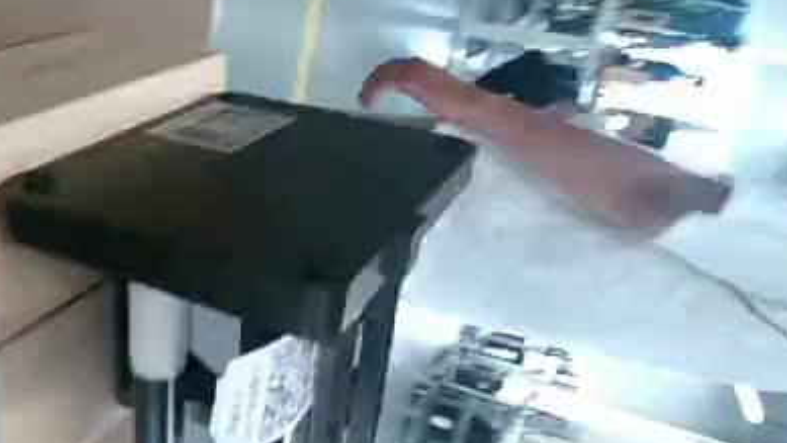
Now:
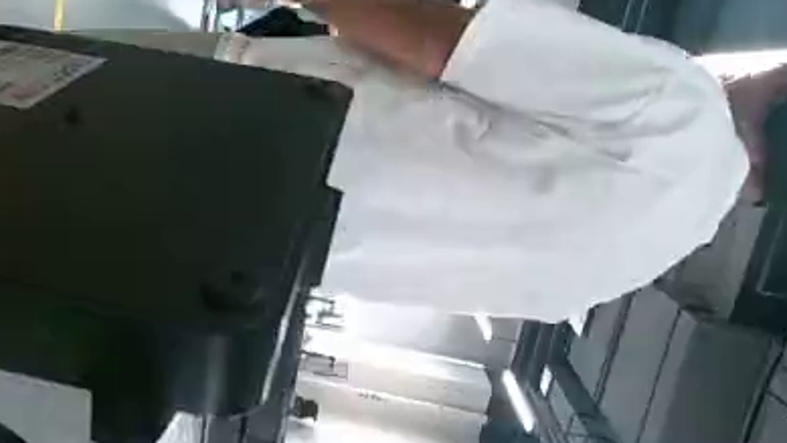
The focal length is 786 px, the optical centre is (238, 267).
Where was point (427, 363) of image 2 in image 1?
[679, 439]
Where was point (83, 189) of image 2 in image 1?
[255, 204]
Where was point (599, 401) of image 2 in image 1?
out of view
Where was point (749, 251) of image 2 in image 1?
out of view
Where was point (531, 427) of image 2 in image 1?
out of view
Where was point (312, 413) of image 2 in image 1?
out of view
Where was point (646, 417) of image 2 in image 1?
out of view
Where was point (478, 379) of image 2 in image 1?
out of view
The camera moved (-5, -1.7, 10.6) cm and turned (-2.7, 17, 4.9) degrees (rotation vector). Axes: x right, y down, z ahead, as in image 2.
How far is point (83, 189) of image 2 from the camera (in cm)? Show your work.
Same point in image 1: (255, 204)
Lens distortion: small
Corrected for the turn = (255, 204) rotated by (2.7, -17, -4.9) degrees = (8, 172)
Disparity in x = 8 - 83 = -75 px
Pixels from centre = 8 - 238 = -230 px
Depth = (focal length × move right - pixels from centre × move ahead) / disparity = (786 × (-5) - (-230) × 10.6) / (-75) = (-3930 - (-2438)) / (-75) = -1492 / (-75) = 19.9 cm
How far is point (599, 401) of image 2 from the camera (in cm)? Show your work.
Same point in image 1: out of view, so can't triangulate
Depth ≈ 566.2 cm
